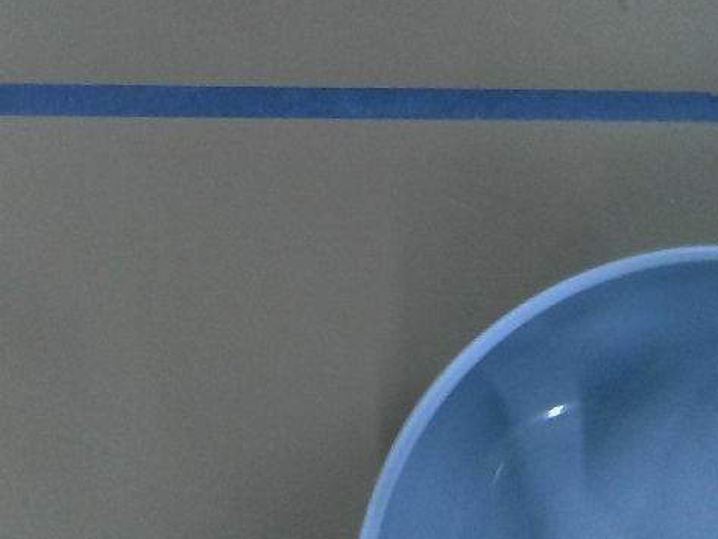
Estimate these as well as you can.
range to the spot at pixel (28, 431) (m):
0.204
the spot at pixel (451, 269) distance from lens (m):
0.216
the spot at pixel (38, 236) observed depth (m):
0.207
3D dist the spot at pixel (38, 236) to the spot at pixel (28, 431) (m):
0.058
depth of the spot at pixel (15, 102) (m):
0.208
viewer distance to the spot at pixel (568, 214) (m):
0.220
the spot at pixel (711, 415) / the spot at pixel (15, 102) distance (m):
0.226
